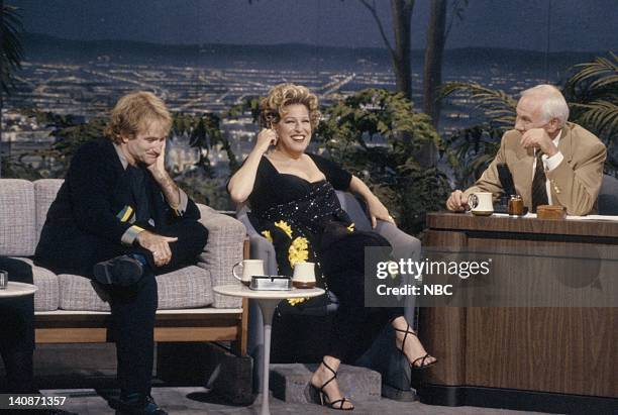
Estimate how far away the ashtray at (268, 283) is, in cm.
778.5
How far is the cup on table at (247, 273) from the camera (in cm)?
803.1
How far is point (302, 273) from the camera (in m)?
8.016
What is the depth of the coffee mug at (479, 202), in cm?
878.1
